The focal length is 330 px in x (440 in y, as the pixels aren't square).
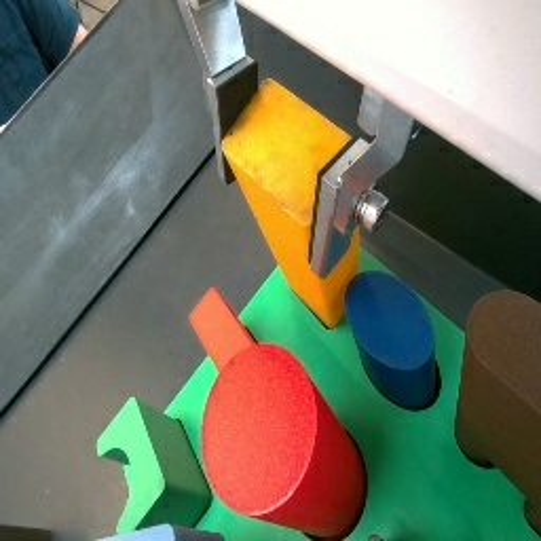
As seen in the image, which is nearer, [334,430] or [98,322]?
[334,430]

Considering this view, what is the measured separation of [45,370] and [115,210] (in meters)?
0.19

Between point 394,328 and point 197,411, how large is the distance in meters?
0.15

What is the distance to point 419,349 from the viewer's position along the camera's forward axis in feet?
0.54

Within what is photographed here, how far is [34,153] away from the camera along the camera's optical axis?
1.469 feet

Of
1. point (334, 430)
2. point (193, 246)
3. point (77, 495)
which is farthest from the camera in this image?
point (193, 246)

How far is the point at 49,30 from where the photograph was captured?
0.76m

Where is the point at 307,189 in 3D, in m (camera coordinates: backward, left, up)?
(-0.122, -0.016, 0.023)

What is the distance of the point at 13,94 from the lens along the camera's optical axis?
0.76 m

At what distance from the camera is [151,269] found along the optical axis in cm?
43.3

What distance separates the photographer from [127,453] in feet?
0.69

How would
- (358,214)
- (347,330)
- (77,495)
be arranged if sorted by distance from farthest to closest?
1. (77,495)
2. (347,330)
3. (358,214)

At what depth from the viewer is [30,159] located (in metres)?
0.45

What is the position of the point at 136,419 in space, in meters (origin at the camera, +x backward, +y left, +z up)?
(-0.216, 0.084, -0.074)

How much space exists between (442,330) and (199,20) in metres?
0.19

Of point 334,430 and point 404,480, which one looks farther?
point 404,480

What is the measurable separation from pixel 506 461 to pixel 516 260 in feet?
0.51

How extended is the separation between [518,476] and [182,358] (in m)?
0.29

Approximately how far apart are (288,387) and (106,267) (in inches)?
15.87

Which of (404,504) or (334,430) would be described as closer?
(334,430)

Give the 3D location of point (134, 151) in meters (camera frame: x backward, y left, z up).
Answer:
(-0.462, 0.183, 0.126)

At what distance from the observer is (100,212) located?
45.4 cm

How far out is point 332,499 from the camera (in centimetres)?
15.2
